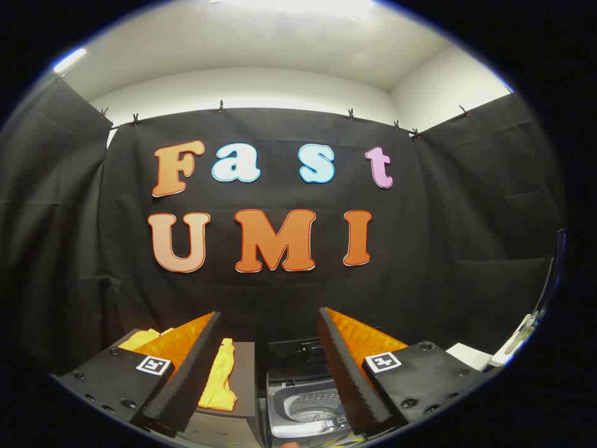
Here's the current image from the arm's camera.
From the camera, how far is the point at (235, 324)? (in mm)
~862 millimeters.
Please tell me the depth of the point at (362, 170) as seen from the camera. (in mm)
~1082 millimeters.
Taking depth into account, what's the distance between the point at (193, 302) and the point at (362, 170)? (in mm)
~1225 millimeters.
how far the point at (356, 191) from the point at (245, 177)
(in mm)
~589 millimeters.
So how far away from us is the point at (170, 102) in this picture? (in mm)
~838 millimeters.
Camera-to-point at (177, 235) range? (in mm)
~802 millimeters.
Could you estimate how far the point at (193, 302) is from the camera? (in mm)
~812 millimeters.
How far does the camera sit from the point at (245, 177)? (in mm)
~912 millimeters.
